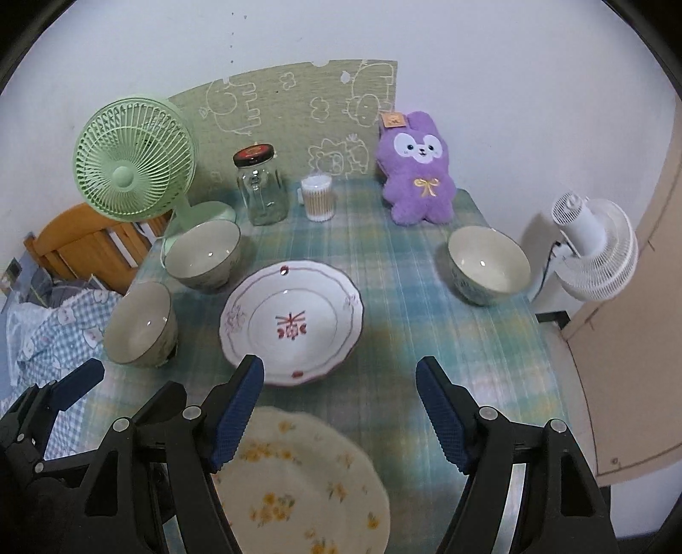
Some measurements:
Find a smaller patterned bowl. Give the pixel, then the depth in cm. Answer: <488, 264>, 33.4cm
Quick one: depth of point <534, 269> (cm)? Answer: The scene depth at point <534, 269> is 75.1cm.
